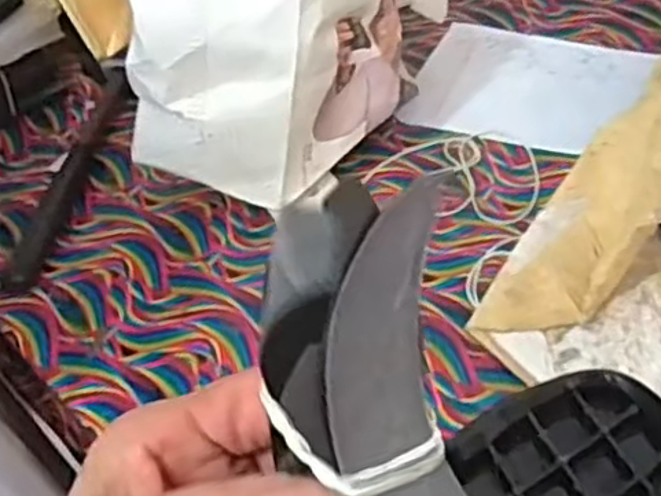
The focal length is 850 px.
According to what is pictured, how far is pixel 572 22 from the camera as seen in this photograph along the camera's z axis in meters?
0.700

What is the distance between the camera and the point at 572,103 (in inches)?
25.33

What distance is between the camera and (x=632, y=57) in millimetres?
641

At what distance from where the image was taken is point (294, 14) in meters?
0.522

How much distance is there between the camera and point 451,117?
0.667 meters

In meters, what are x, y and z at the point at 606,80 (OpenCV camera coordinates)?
(0.220, -0.133, 0.641)

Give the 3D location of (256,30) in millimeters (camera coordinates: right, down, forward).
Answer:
(-44, -136, 527)

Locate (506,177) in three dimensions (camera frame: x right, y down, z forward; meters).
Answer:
(0.127, -0.051, 0.592)

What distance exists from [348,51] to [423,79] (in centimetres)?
13.7

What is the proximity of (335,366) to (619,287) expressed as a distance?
1.129 feet

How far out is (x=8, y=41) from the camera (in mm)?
715

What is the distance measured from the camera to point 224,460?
24.5 centimetres

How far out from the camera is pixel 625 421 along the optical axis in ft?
1.185

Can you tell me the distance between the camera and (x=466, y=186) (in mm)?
589
